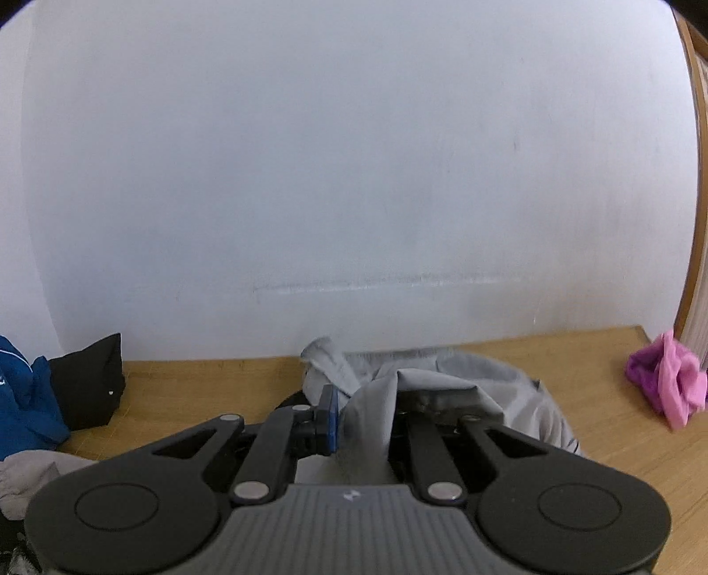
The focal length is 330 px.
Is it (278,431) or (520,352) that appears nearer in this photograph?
(278,431)

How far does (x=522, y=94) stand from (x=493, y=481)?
655 mm

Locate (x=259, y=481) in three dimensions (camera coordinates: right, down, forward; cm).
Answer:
(-2.0, 3.7, 6.2)

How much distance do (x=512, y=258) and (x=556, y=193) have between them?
6.84 inches

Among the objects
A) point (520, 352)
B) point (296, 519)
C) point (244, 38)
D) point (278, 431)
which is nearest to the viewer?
point (296, 519)

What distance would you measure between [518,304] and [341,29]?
64.4 centimetres

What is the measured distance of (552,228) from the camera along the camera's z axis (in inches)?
23.01

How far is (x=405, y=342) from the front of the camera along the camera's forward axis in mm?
678

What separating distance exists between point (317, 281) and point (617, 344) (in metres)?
0.744

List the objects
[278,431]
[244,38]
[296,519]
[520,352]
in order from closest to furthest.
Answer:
1. [296,519]
2. [278,431]
3. [244,38]
4. [520,352]

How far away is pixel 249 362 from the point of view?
0.659 metres

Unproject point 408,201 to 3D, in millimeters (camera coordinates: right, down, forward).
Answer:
(96, -189, 551)

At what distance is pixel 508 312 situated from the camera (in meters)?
0.664

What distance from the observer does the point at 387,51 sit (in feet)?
1.368

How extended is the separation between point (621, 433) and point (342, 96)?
0.745 meters

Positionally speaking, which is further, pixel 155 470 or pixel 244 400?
pixel 244 400

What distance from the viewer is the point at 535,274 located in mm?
628

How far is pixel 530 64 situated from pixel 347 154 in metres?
0.410

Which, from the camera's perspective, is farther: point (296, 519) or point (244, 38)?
point (244, 38)

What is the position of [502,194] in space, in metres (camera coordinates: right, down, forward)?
(0.283, -0.218, 0.550)

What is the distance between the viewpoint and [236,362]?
65.7 cm

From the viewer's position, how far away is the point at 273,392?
57.6 centimetres

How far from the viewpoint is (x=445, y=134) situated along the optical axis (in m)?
0.495
